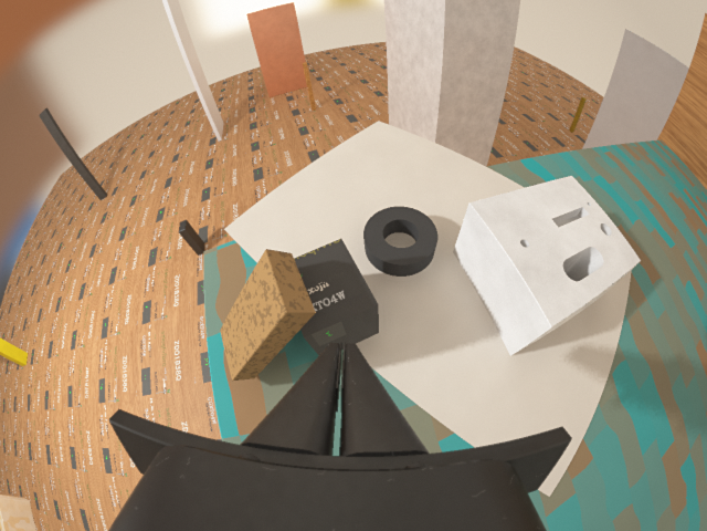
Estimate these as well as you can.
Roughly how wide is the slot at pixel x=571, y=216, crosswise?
1 centimeter
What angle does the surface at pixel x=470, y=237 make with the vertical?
0°
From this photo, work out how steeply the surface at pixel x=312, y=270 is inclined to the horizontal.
0°
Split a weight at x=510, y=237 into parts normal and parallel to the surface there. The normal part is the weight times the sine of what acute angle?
90°
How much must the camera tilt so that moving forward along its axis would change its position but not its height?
57°
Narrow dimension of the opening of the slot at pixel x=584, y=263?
2 centimeters
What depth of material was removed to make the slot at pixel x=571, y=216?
1 centimeter
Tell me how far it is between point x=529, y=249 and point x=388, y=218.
13 centimeters
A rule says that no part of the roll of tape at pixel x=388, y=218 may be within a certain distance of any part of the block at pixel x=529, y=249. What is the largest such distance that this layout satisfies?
2 centimeters
